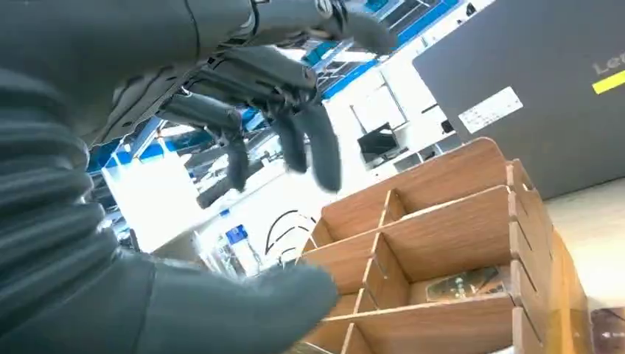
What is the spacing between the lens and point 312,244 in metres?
0.343

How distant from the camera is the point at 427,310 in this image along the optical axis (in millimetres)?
174

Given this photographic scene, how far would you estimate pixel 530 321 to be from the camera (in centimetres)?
14.1

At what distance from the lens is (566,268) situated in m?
0.214

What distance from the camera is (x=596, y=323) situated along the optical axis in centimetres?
20.2

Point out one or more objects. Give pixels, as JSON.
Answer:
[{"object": "organizer", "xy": [442, 243]}]

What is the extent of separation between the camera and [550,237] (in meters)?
0.215

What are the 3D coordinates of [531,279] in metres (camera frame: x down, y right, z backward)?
(0.049, 0.107, -0.160)

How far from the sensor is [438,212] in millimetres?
229

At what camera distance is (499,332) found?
0.156m
